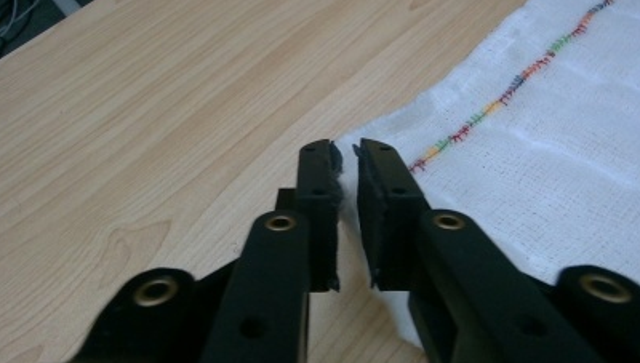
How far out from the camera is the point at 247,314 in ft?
0.178

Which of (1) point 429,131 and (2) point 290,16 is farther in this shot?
(2) point 290,16

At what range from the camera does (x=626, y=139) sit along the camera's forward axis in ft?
0.480

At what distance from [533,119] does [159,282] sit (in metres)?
0.164

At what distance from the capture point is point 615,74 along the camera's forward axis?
162mm

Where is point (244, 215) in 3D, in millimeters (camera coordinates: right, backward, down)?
(-33, -153, 15)

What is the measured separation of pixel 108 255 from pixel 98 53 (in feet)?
0.451

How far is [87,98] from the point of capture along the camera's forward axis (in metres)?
0.200

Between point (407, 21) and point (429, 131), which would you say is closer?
point (429, 131)

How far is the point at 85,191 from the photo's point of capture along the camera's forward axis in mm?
170

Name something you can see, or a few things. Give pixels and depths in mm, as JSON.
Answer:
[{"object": "cloth", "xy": [543, 147], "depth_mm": 150}]

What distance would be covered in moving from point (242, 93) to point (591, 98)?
16.9cm

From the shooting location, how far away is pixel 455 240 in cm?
7.1

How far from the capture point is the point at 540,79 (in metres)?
0.166

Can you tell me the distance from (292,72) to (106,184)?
110 millimetres

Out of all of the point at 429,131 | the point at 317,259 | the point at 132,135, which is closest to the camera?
the point at 317,259

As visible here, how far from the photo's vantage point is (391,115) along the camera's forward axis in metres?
0.166

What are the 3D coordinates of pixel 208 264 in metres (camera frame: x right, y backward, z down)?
(-0.046, -0.145, 0.035)
